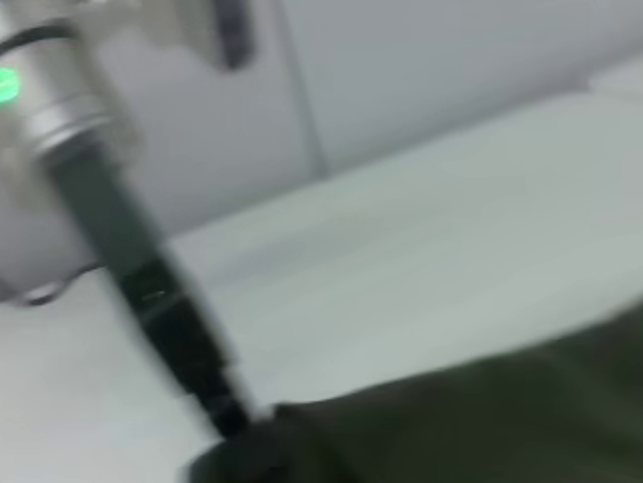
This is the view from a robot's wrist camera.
From where the picture was taken, the surface at (x=124, y=104) is about 81 centimeters away.
From where the picture was taken, the surface at (x=34, y=312) is about 75 centimeters away.
From where the picture was taken, the surface at (x=120, y=380) is about 62 centimeters away.
From where the picture was taken, the surface at (x=470, y=46) is about 89 centimeters away.
From where the picture was taken, the surface at (x=356, y=170) is about 85 centimeters away.
From where the picture was taken, the surface at (x=412, y=130) is about 89 centimeters away.
